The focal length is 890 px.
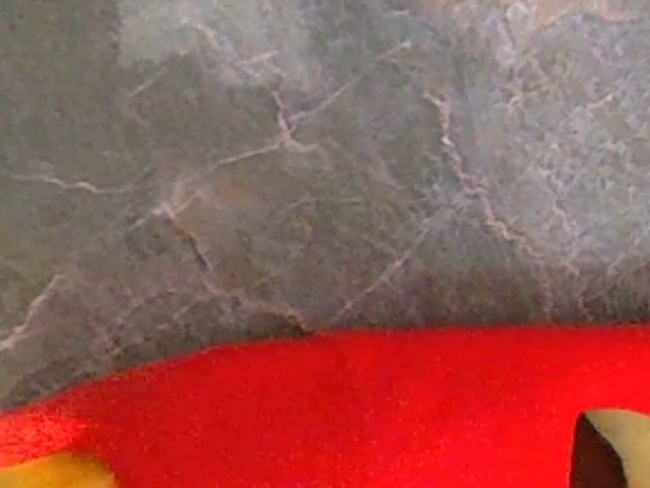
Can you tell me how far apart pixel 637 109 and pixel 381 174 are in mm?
37

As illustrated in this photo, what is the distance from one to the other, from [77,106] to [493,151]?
5.0cm

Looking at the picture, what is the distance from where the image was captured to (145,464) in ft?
0.312

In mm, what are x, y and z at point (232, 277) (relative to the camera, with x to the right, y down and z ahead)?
(-11, 4, 104)

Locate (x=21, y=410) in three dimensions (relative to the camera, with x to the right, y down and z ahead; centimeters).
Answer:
(-3.3, 1.8, 10.1)

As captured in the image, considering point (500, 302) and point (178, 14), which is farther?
point (500, 302)

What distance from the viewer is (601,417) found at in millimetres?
91

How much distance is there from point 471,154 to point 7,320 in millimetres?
56

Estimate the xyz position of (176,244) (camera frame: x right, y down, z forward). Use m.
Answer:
(-0.017, 0.000, 0.100)

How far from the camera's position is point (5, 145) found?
0.090 metres

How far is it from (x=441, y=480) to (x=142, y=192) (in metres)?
0.051

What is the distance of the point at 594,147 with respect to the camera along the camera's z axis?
11.4 cm

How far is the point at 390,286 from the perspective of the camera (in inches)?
4.37

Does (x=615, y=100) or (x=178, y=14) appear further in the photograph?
(x=615, y=100)

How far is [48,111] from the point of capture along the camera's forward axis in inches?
3.56

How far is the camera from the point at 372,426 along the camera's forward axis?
0.108 meters

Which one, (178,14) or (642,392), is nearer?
(178,14)

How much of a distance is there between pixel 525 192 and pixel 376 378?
0.030 meters

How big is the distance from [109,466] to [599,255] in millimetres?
69

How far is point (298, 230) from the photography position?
104 millimetres

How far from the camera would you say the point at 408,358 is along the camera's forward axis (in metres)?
0.109
